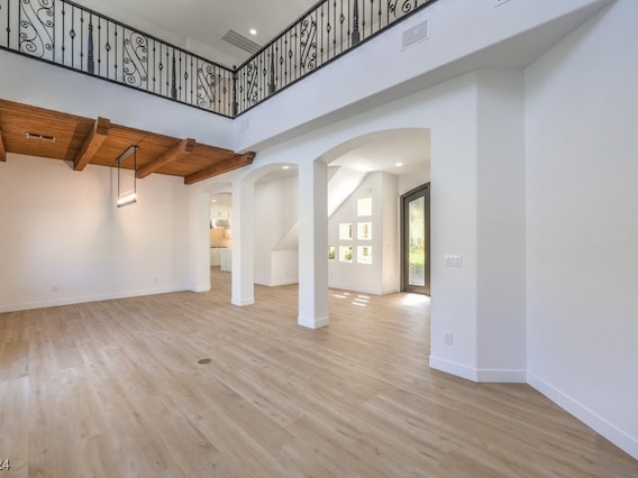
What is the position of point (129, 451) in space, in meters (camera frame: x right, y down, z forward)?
(-1.32, 1.48, 2.02)

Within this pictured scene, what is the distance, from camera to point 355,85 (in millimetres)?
3749

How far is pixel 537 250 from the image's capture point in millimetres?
3002

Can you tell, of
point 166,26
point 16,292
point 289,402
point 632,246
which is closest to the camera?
point 632,246

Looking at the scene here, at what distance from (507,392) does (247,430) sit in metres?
2.44

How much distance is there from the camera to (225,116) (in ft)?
18.9

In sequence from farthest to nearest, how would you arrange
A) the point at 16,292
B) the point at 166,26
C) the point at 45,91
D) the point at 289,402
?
the point at 166,26, the point at 16,292, the point at 45,91, the point at 289,402

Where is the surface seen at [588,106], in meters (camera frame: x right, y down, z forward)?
(2.14, -1.06, 2.50)

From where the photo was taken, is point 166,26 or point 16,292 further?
point 166,26

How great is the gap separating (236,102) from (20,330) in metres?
5.50

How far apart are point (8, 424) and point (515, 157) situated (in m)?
5.09

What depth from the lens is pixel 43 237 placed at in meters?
5.98

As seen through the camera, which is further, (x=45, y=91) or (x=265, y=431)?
(x=45, y=91)

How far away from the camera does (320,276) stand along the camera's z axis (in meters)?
4.91

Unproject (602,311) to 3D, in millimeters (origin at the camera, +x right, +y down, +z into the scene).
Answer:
(2148, 550, 2385)

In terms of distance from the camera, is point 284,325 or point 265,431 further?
point 284,325

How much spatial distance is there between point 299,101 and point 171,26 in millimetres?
4832

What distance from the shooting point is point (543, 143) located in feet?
9.61

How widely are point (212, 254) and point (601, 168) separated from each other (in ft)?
45.5

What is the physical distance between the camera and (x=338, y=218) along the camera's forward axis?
8.60 metres

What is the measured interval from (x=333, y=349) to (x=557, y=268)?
257 centimetres

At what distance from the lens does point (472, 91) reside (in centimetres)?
315

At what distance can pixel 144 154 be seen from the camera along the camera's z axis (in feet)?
19.2
